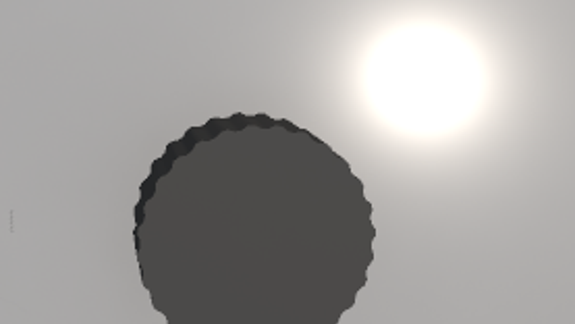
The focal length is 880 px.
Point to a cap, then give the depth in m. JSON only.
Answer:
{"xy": [252, 235], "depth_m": 0.184}

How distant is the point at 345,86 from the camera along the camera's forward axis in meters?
0.200

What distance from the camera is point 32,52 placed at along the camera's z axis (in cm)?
18.4

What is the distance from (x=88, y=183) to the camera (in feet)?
0.630

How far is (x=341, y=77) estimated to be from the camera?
0.200m

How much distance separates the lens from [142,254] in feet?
0.590

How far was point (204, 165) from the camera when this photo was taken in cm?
17.9

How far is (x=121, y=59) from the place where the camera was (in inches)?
7.41
